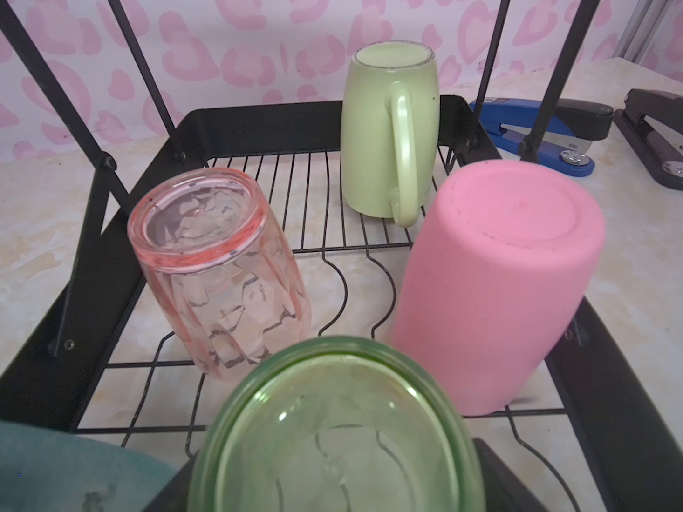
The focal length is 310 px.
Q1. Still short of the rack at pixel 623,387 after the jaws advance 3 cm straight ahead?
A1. Yes.

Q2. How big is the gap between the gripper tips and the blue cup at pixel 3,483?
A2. 9 cm.

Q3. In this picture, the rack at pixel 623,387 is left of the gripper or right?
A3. Right.

